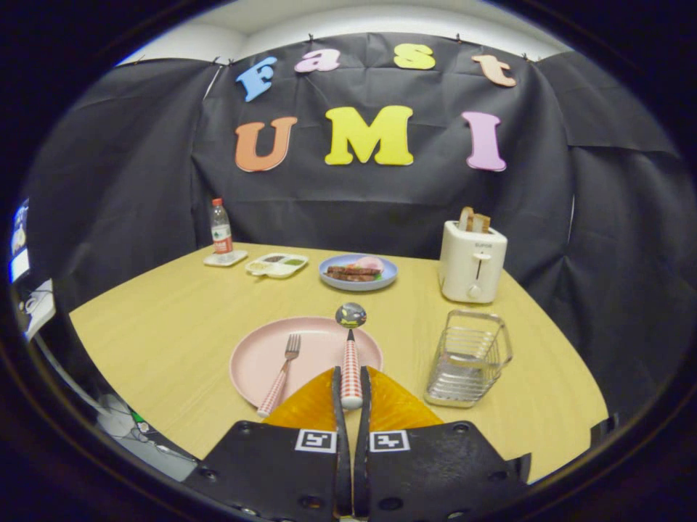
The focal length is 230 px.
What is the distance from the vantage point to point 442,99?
64.9 centimetres

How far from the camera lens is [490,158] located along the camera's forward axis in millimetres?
681

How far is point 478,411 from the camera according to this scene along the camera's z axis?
0.19 meters

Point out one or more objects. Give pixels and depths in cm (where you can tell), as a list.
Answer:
- round pink plate (260, 355): 28.8 cm
- light wooden table (179, 326): 33.9 cm
- empty wire cutlery holder (467, 356)
- red cap (217, 202): 61.2 cm
- metal spoon (351, 341)
- white divided dish (276, 265): 62.4 cm

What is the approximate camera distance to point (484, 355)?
0.25m

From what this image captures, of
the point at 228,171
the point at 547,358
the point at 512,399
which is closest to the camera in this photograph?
the point at 512,399

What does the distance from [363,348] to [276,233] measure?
786mm

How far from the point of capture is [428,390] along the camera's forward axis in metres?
0.22

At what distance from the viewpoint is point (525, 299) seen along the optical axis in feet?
1.51

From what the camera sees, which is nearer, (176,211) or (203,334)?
(203,334)

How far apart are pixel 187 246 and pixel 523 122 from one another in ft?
5.44

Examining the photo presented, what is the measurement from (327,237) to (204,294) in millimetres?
561

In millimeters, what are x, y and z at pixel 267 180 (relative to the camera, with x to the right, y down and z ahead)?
(-347, -395, 901)

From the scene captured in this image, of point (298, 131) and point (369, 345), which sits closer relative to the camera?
point (369, 345)

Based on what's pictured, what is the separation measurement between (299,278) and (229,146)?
85.0 cm

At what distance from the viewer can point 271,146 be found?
0.85 m

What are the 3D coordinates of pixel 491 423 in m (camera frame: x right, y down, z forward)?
(0.163, 0.217, 0.164)

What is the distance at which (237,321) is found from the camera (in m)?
0.38
